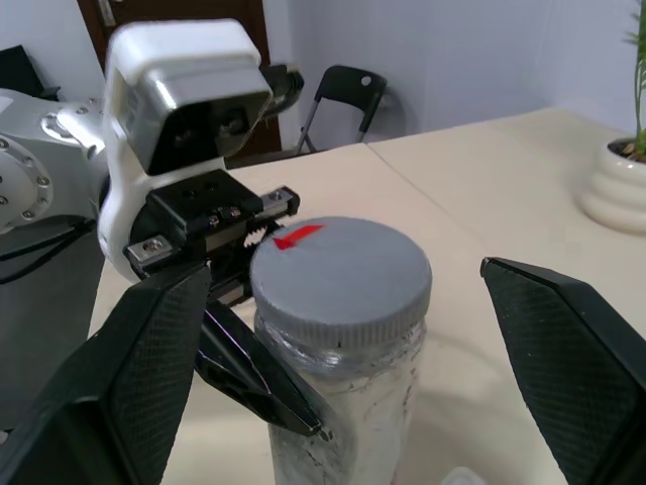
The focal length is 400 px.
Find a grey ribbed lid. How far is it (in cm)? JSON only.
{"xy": [350, 287], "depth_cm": 10.2}
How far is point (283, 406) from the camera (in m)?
0.110
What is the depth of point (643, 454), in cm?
5.7
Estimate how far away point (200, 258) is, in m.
0.151
